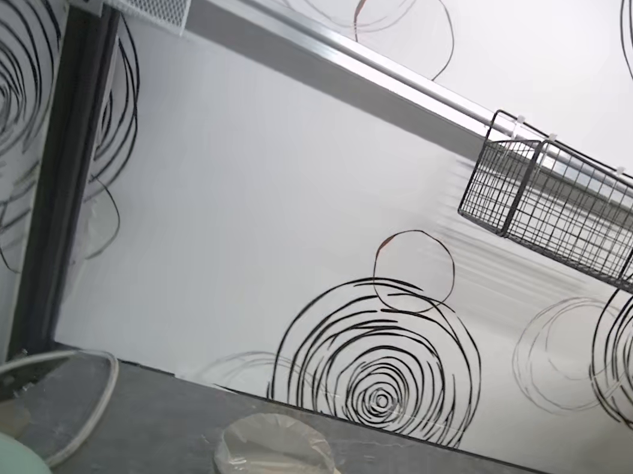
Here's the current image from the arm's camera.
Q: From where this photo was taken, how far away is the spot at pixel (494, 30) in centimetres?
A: 46.9
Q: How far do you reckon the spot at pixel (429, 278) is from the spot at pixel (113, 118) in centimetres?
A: 42.9
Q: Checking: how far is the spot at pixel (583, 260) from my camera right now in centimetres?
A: 50.8
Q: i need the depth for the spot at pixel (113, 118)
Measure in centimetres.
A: 55.0
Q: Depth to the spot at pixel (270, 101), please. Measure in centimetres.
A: 52.1
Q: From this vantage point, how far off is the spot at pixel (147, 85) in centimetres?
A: 53.7
